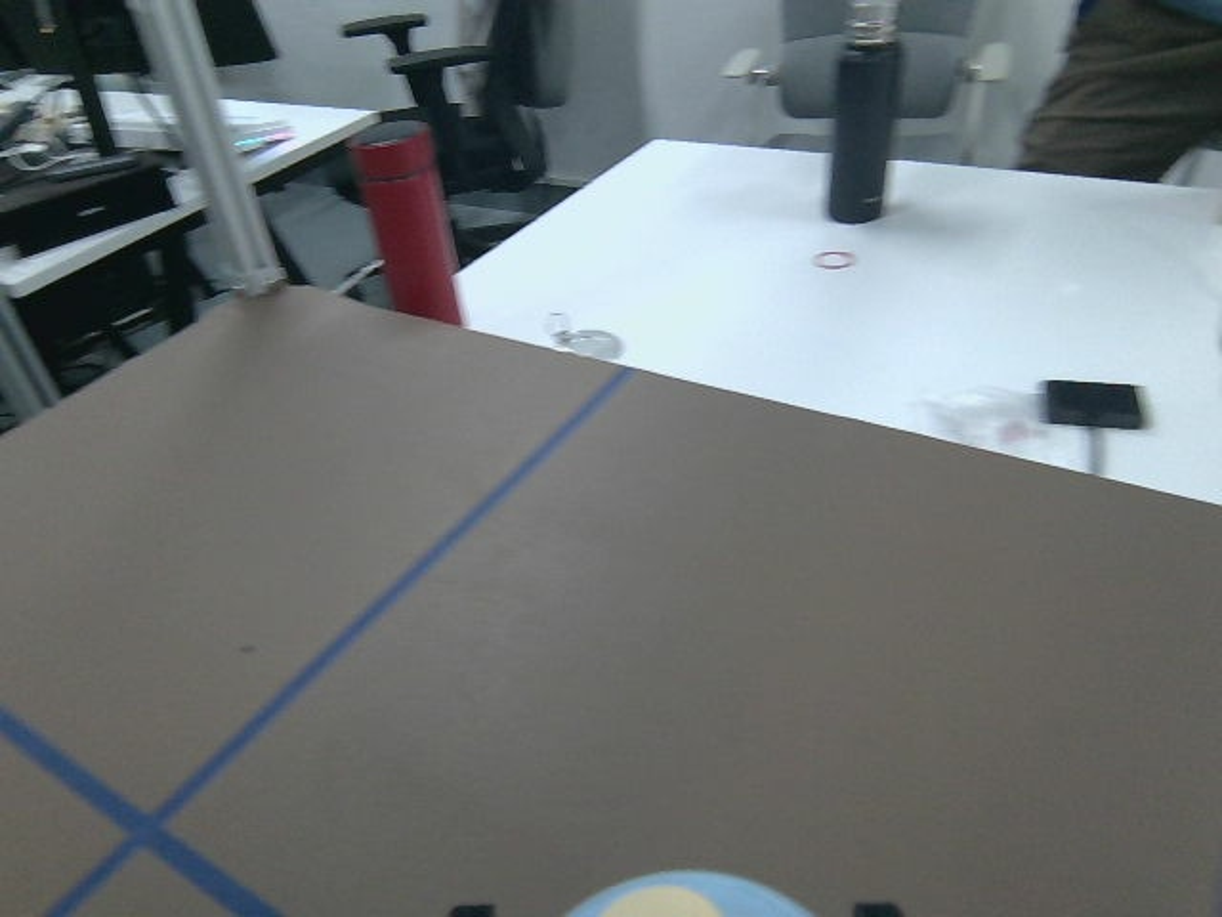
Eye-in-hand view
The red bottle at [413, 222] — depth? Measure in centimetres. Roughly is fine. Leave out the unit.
71
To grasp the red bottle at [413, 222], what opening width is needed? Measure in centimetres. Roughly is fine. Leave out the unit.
6
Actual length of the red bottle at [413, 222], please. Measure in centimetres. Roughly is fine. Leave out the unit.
16
